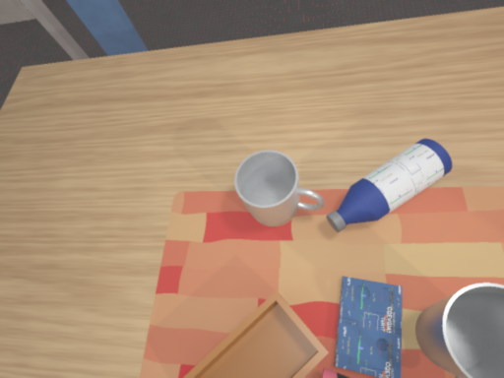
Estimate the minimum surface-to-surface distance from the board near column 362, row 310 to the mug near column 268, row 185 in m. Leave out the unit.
0.099
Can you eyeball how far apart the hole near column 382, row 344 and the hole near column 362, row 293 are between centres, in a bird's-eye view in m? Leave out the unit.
0.065
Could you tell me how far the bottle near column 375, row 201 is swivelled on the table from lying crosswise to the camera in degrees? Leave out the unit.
31
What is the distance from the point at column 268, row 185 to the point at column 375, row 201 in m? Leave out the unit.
0.175
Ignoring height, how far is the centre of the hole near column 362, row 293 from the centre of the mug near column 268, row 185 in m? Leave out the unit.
0.189
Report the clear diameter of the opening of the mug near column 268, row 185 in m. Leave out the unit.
0.084
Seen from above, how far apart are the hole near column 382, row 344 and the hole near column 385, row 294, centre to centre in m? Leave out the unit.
0.062
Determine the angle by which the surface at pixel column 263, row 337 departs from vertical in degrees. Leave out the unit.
90
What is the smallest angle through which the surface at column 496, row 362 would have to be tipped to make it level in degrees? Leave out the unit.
86
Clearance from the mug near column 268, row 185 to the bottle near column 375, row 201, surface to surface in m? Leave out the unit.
0.011
